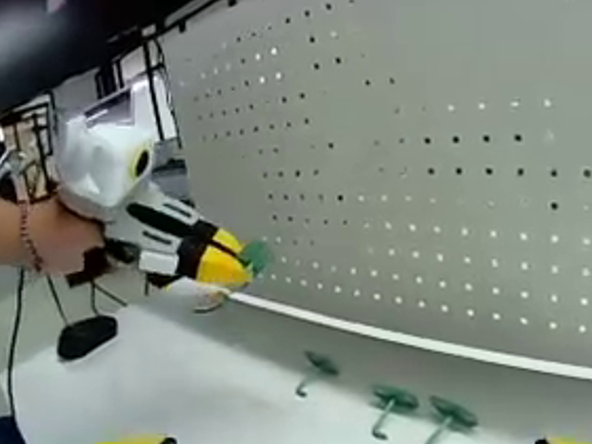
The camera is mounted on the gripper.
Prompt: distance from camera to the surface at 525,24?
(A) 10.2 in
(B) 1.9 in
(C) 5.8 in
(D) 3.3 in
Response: (A) 10.2 in

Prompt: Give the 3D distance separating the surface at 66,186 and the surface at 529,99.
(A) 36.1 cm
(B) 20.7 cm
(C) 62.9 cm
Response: (A) 36.1 cm

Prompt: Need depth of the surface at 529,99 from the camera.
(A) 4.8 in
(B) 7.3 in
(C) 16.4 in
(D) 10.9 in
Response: (D) 10.9 in

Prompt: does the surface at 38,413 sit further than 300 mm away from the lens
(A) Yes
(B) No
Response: (A) Yes

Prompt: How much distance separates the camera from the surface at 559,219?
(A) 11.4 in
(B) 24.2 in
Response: (A) 11.4 in

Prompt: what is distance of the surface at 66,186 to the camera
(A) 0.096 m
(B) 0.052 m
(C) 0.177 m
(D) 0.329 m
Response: (D) 0.329 m

